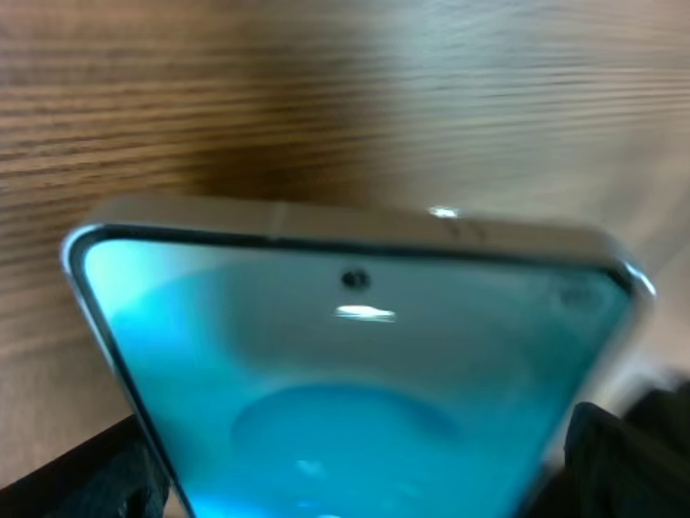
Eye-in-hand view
The estimated depth of the surface at <181, 146> from the camera is 9.2 cm.
In camera coordinates, the surface at <308, 69> has a depth of 9.5 cm.
Comparing how far the surface at <654, 39> and the surface at <115, 124> are from the camera, the nearer is the surface at <115, 124>.
Relative to the camera, the surface at <472, 32> sits at a depth of 11.0 cm.
Measured point to point, the surface at <472, 32> and the surface at <115, 124> are 8.1 cm apart.
The z-distance from the camera to the surface at <108, 497> is 7.4 cm.
